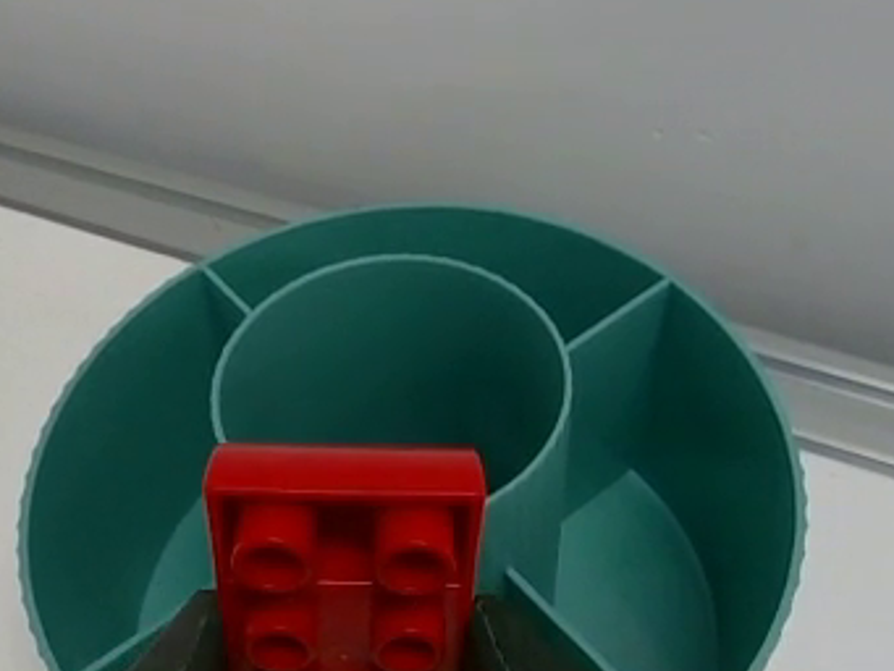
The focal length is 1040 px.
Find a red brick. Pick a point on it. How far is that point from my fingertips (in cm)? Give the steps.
Where the fingertips would meet: at (348, 627), depth ~ 14.9 cm
Red brick: at (344, 661), depth ~ 13.6 cm
Ahead = object depth - fingertip depth = 13.6 - 14.9 = -1.3 cm
Right of the fingertips ~ 0.0 cm
Down from the fingertips ~ 0.3 cm
Straight-line distance = sqrt(ahead**2 + right**2 + down**2) = sqrt((-1.3)**2 + 0.0**2 + 0.3**2) = 1.3 cm
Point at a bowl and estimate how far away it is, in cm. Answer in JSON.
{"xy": [703, 467], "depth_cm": 23.2}
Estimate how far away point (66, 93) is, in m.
0.440
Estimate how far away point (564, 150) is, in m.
0.355
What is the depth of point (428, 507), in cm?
12.1
